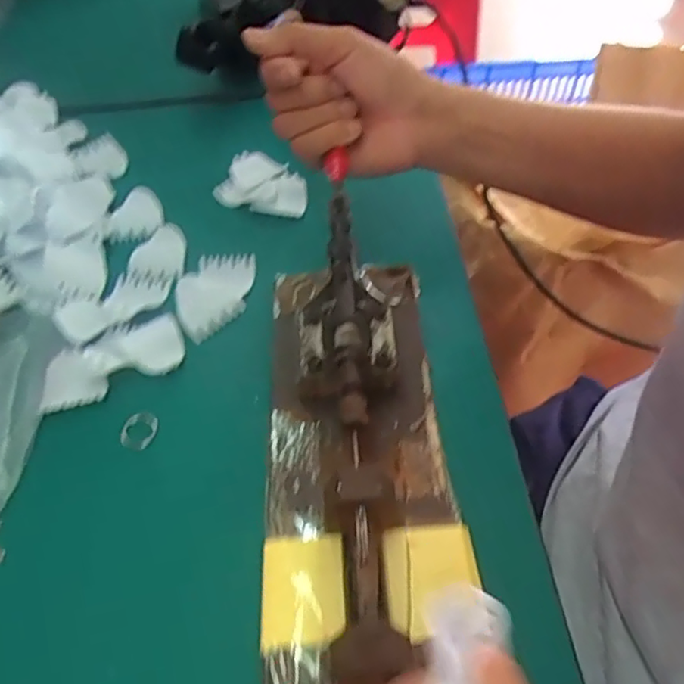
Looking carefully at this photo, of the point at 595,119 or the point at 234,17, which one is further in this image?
the point at 234,17

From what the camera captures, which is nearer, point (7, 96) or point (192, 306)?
point (192, 306)

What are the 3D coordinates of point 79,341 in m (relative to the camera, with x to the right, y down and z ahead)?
(-0.169, 0.000, 0.384)

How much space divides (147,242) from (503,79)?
1.030 meters

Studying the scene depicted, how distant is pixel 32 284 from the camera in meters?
0.410

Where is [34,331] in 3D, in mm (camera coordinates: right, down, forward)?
(-205, -7, 397)

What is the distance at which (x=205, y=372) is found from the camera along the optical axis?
0.381 metres

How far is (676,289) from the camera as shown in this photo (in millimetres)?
601

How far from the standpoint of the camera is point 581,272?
0.633 metres

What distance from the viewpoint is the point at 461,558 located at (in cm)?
30.3

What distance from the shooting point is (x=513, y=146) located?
39.3 centimetres

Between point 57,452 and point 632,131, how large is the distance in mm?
417

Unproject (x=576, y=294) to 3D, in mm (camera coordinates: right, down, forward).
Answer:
(254, -51, 647)

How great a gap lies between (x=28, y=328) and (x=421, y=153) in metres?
0.285

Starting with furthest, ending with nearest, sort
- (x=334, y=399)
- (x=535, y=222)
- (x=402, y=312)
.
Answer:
(x=535, y=222)
(x=402, y=312)
(x=334, y=399)

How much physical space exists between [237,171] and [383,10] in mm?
223

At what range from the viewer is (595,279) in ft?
2.105

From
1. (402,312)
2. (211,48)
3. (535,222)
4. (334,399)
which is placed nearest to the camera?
(334,399)

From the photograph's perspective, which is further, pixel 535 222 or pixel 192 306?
pixel 535 222

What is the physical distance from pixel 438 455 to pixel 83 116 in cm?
44.8

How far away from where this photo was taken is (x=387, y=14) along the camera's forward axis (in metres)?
0.557

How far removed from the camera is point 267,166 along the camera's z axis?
0.479 metres

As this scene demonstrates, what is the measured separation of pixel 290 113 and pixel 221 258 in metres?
0.113
